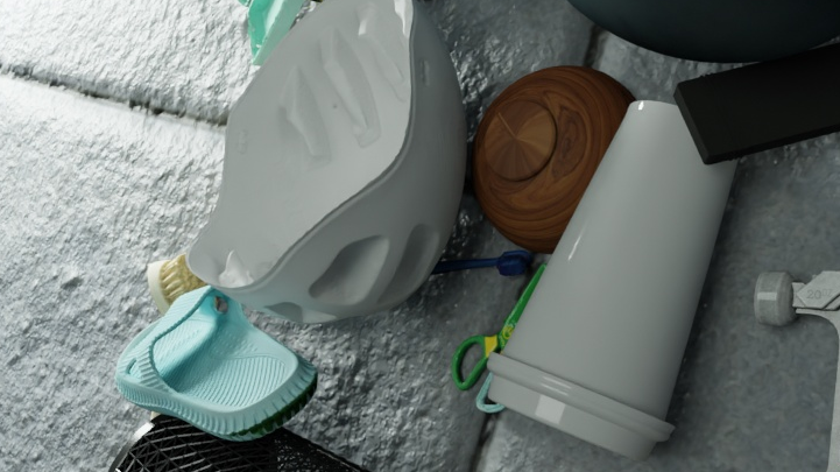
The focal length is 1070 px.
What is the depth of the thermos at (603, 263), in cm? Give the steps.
Edge pixels: (674, 104), (506, 408)
Actual span across the line of sight ~ 23.4 cm
Apparent span = sqrt((674 - 506)**2 + (408 - 104)**2) = 347 px
Distance = focal length * actual span / apparent span = 1070 * 23.4 / 347 = 72.2 cm
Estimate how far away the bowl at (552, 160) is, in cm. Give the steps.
Edge pixels: (596, 69), (506, 238)
Actual span across the line of sight ~ 14.3 cm
Apparent span = sqrt((596 - 506)**2 + (238 - 69)**2) = 191 px
Distance = focal length * actual span / apparent span = 1070 * 14.3 / 191 = 80.1 cm
